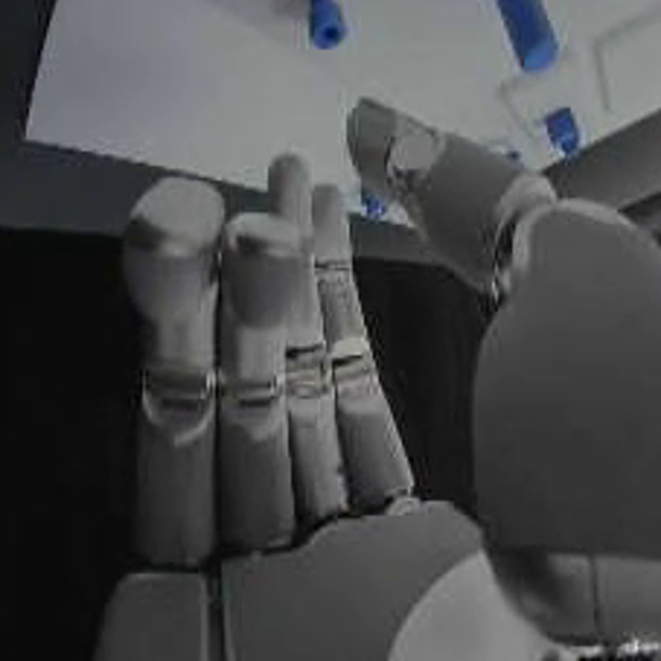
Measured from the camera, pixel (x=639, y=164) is 0.389 m away.
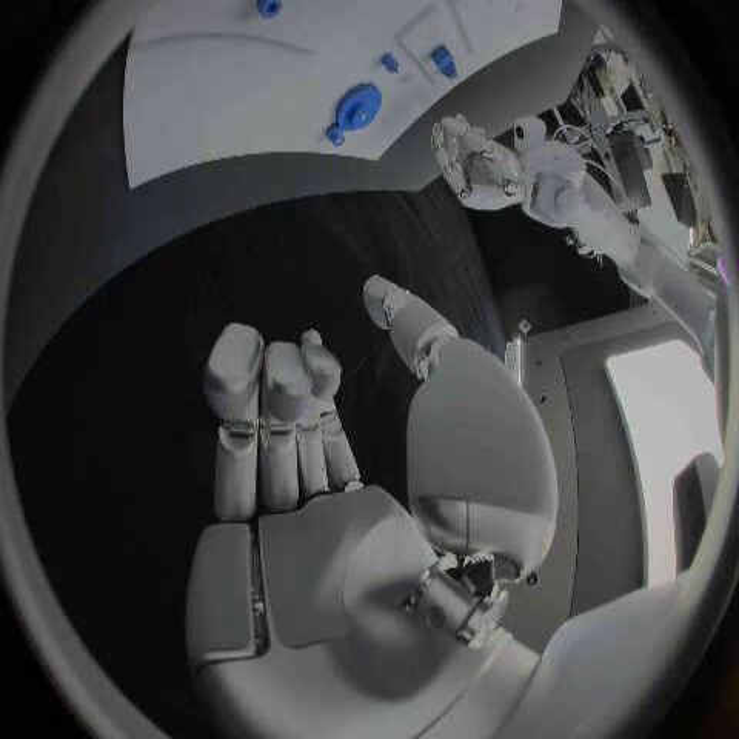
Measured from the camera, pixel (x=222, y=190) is 0.179 m away.
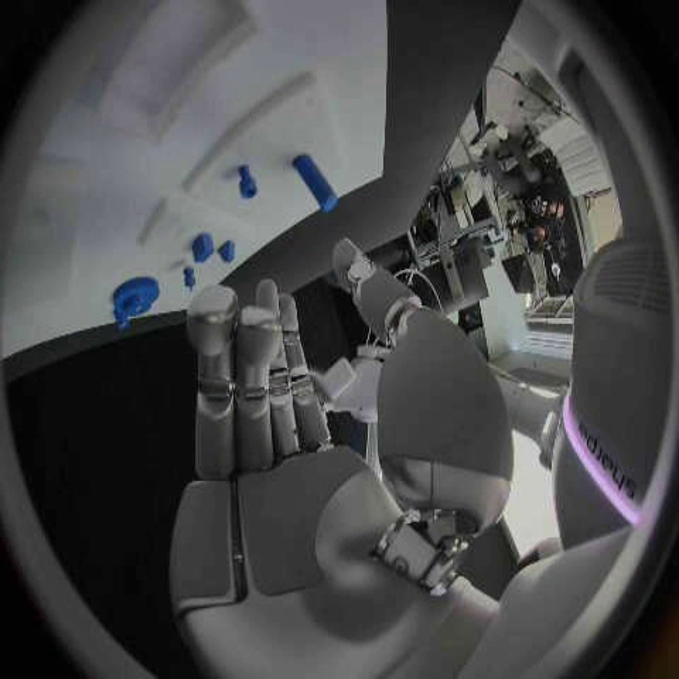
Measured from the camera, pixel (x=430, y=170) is 0.236 m away.
